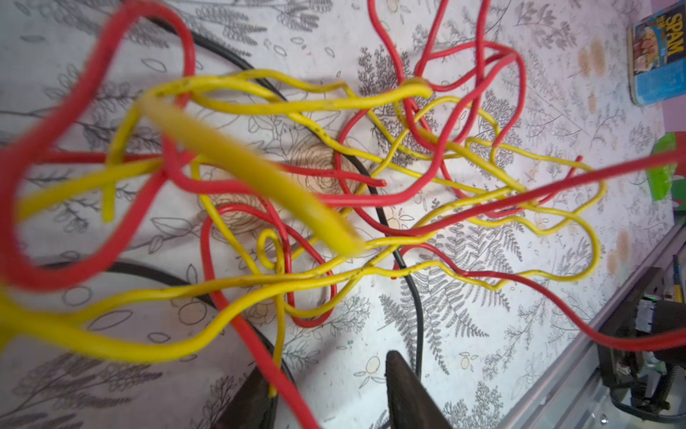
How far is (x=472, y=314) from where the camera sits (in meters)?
0.158

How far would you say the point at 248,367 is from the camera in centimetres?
8.6

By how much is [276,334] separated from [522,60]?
0.822 ft

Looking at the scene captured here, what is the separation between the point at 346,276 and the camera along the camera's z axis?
0.108 metres

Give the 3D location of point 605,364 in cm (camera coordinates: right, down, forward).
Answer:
(27.3, 13.0, 24.0)

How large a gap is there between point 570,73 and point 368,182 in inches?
10.47

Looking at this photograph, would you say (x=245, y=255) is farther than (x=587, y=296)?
No

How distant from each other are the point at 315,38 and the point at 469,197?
12.2cm

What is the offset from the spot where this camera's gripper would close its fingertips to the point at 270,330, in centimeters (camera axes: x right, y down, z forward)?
(-2.5, -1.0, 0.5)

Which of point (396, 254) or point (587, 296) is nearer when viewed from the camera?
point (396, 254)

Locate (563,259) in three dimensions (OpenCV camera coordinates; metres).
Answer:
(0.208, 0.029, 0.216)

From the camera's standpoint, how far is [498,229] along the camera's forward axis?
0.172m

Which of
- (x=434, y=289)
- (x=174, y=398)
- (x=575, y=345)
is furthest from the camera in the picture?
(x=575, y=345)

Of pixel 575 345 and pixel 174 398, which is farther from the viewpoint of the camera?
pixel 575 345

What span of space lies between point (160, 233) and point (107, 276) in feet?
0.062

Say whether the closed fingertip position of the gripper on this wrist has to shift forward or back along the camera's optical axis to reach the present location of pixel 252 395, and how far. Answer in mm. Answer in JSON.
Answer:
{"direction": "back", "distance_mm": 22}

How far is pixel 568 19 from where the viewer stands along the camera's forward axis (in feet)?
0.745

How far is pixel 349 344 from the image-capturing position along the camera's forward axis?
0.381 ft

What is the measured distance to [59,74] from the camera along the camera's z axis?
0.073 m

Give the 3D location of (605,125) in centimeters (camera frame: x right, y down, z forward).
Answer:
(30.0, -10.3, 26.5)

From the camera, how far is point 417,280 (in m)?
0.137

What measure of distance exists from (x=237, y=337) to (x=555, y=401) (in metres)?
0.273

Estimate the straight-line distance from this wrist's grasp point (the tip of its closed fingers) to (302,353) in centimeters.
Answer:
1.7

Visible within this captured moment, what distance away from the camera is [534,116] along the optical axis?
19.8 centimetres

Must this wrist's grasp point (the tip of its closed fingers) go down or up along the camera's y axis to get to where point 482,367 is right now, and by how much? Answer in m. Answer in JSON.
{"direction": "down", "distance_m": 0.039}

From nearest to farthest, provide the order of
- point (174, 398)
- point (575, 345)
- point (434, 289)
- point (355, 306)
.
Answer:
point (174, 398) → point (355, 306) → point (434, 289) → point (575, 345)

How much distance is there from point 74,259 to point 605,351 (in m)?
0.403
